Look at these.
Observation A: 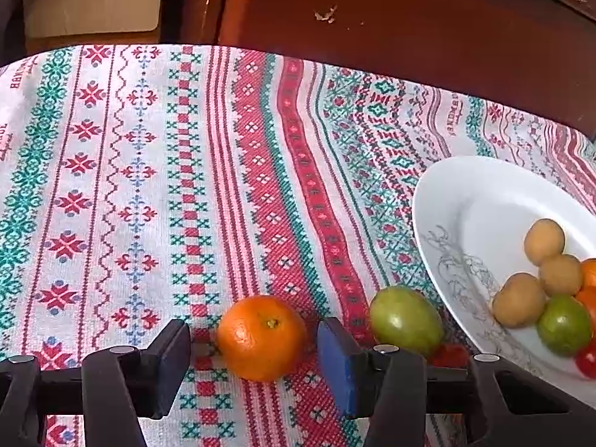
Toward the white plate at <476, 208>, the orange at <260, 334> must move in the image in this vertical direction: up.
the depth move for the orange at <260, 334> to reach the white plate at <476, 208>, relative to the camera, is farther
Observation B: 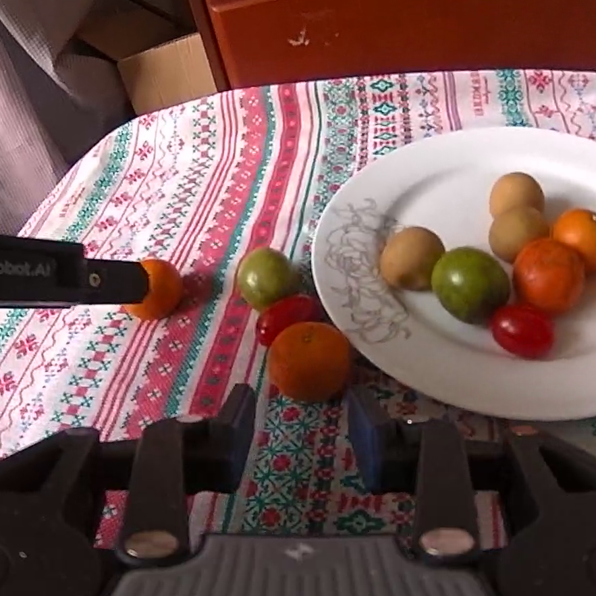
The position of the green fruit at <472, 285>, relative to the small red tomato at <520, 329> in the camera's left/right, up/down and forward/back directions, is 17 mm left, 16 mm up and 10 mm forward.
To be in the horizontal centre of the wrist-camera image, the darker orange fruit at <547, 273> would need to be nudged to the left.
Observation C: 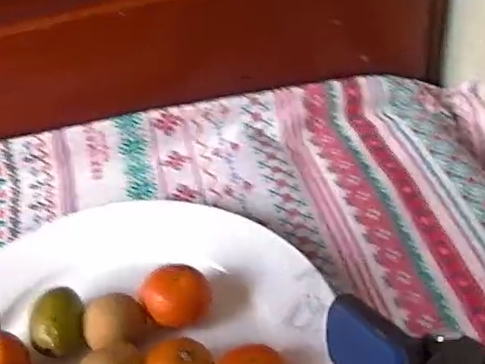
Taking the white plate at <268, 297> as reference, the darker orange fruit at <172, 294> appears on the left side in the photo.
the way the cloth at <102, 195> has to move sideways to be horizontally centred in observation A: right.
